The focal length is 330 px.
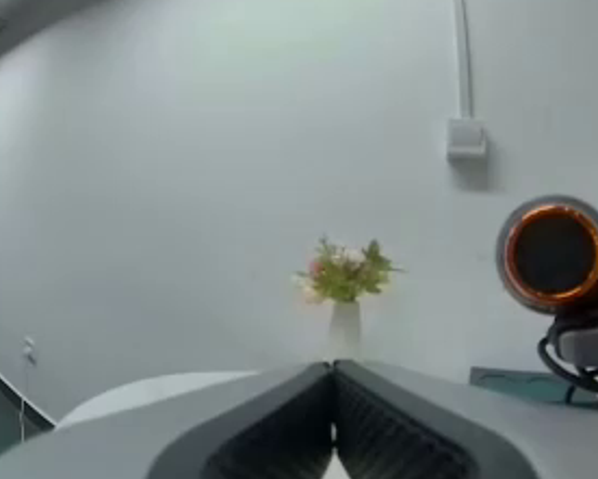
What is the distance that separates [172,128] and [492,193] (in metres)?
0.959

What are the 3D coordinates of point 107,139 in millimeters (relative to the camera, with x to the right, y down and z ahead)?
(-750, -374, 1137)

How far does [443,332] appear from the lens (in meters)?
0.685

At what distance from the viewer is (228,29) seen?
0.939m

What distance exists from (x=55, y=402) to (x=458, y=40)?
2.044 metres

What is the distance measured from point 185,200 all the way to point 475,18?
96.3 cm

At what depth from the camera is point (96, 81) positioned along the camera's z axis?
3.954ft

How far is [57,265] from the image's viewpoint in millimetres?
1234

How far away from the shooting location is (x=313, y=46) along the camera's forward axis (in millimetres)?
822

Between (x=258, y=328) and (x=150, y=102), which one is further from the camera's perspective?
(x=150, y=102)

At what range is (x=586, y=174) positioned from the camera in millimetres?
566

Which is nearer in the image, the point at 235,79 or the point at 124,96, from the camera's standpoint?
the point at 235,79

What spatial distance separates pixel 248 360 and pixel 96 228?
767 mm

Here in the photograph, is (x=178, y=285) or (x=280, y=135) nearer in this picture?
(x=280, y=135)

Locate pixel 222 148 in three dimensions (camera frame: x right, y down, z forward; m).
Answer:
(-0.228, -0.265, 0.922)

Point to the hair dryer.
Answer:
[557, 254]

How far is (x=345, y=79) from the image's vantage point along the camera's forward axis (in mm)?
785

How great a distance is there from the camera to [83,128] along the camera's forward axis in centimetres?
121.1
